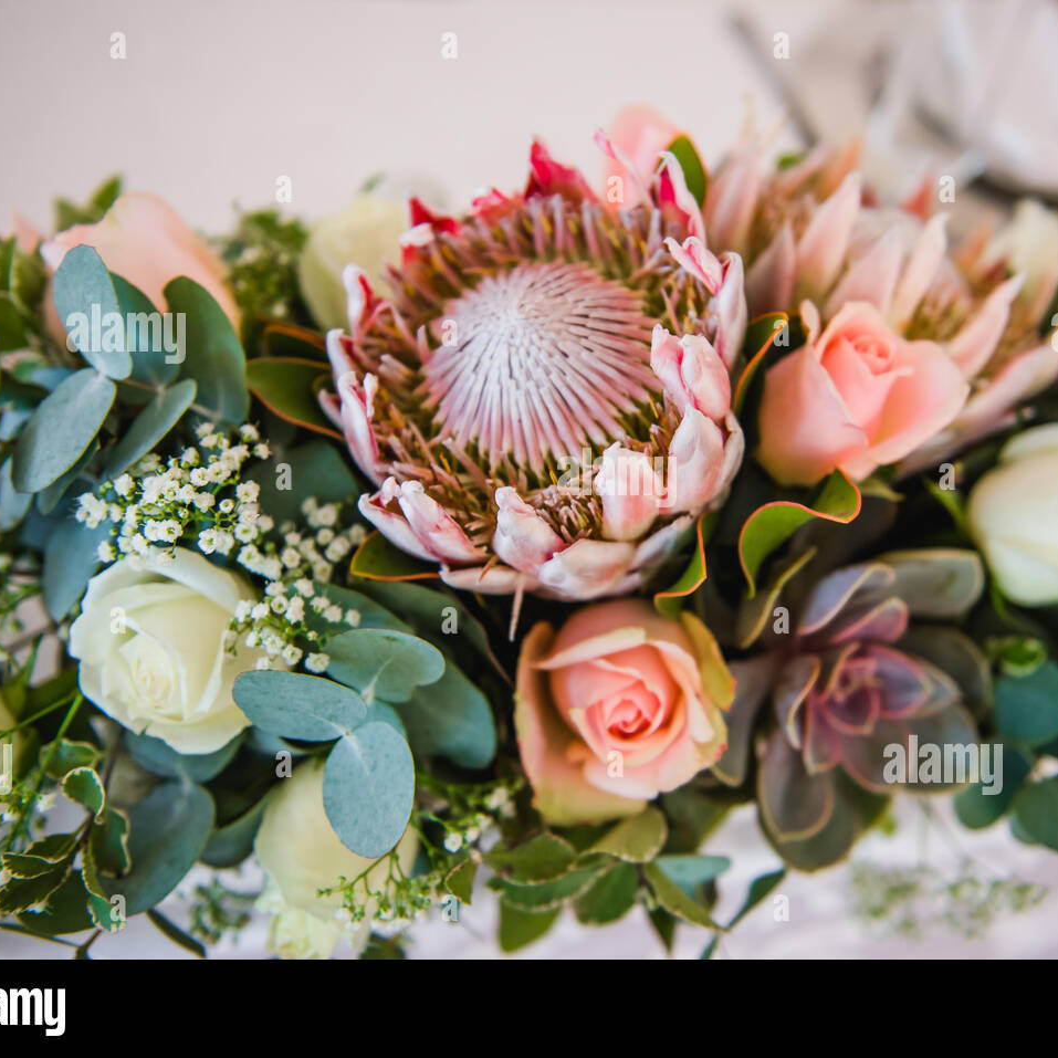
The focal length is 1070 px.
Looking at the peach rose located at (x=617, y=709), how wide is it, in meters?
0.063 m

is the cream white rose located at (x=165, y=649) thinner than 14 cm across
yes

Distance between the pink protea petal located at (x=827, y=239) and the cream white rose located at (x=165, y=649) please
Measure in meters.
0.231 m

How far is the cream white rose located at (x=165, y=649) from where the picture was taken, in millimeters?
287 mm

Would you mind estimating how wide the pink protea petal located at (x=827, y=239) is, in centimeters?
1.4 cm

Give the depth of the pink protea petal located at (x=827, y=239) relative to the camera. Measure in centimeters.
33.9 cm

